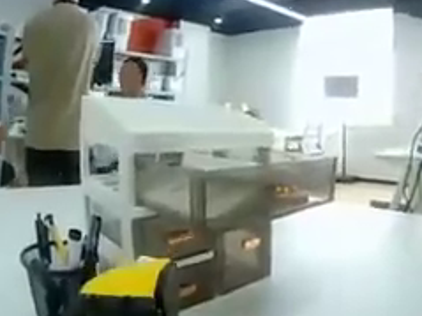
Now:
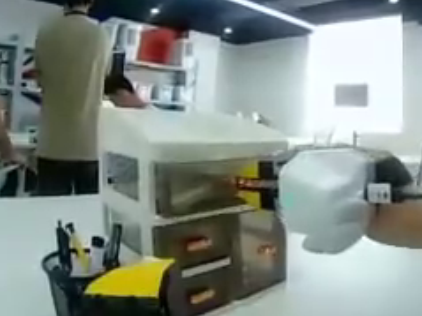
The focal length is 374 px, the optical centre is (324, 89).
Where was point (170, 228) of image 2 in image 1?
[151, 220]
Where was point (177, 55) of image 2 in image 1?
[167, 45]
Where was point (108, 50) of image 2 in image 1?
[97, 39]
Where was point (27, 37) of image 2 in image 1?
[17, 27]
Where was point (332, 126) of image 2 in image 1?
[322, 118]
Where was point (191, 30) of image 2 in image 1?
[181, 20]
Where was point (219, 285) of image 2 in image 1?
[202, 279]
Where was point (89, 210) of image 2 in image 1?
[70, 202]
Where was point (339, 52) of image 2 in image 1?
[330, 43]
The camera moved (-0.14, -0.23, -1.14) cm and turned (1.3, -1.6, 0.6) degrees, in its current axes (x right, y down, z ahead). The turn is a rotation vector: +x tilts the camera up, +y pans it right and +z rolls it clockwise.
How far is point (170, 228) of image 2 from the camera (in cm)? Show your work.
In image 1: (151, 220)
Lens distortion: too large to triangulate
Depth ≈ 35.6 cm
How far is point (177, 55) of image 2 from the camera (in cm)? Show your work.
In image 1: (167, 45)
Lens distortion: too large to triangulate
Depth ≈ 538.5 cm
